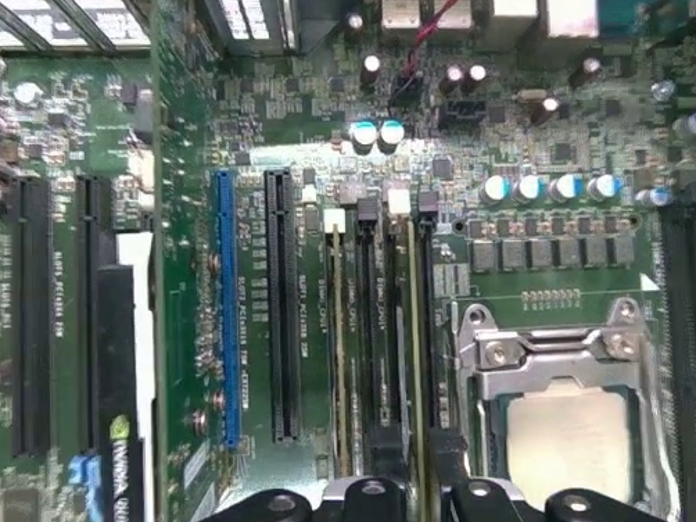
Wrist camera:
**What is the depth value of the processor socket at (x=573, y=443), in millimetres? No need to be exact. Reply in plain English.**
Somewhere near 187 mm.

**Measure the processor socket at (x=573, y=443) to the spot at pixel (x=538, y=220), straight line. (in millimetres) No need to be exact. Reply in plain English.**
Just about 79 mm.

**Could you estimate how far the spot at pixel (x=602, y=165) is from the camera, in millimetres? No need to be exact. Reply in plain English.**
Depth: 197 mm.

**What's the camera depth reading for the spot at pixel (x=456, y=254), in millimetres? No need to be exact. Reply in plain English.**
Depth: 194 mm.

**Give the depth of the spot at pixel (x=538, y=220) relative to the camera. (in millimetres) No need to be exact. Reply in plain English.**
Roughly 196 mm from the viewpoint.

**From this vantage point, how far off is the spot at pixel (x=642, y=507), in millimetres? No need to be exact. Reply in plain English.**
I'd estimate 187 mm.

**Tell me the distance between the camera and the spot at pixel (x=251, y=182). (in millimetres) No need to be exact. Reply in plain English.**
Around 193 mm.

